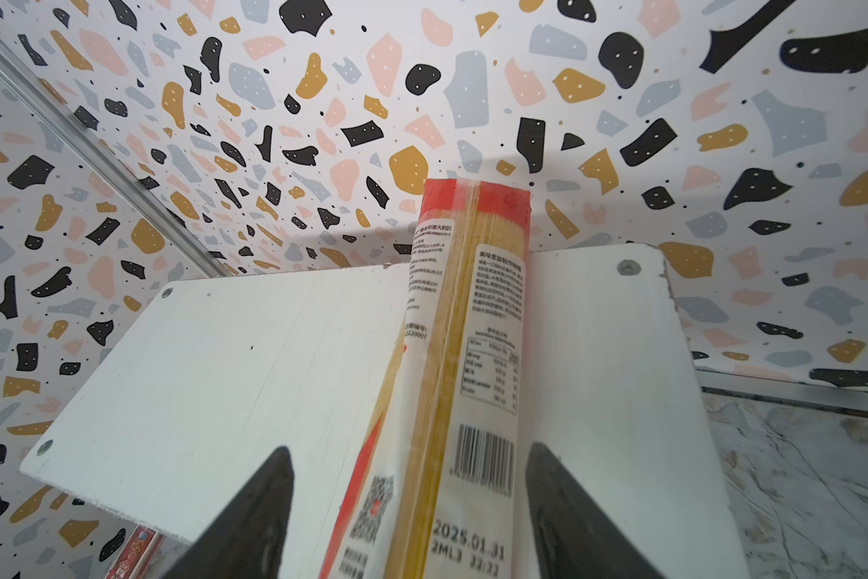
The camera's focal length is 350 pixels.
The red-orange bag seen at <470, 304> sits 112 millimetres from the gripper's fingertips.
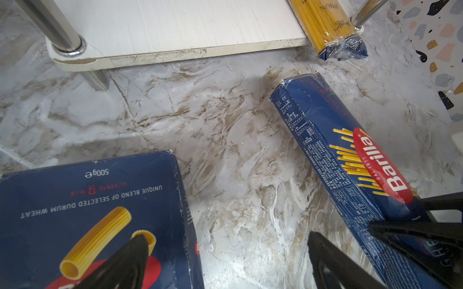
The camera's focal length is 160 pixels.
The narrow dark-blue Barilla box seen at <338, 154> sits 159 millimetres from the gripper's fingertips.
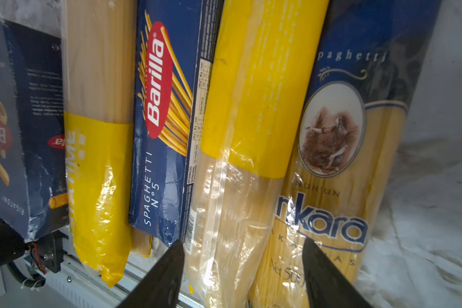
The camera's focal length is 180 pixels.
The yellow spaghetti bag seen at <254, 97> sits 81 millimetres from the gripper's fingertips.
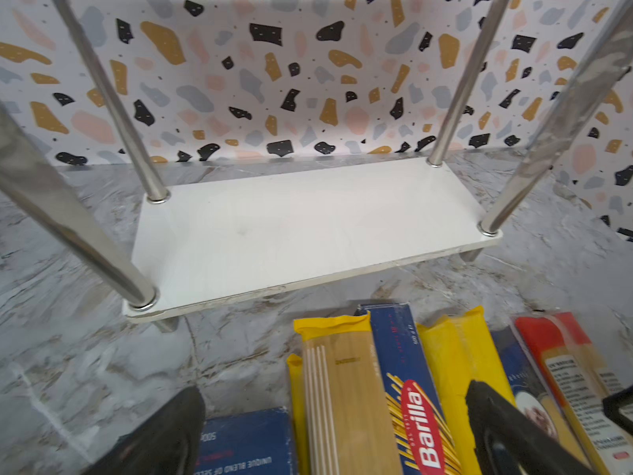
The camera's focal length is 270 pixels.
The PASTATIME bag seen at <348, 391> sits 189 millimetres from the gripper's fingertips.
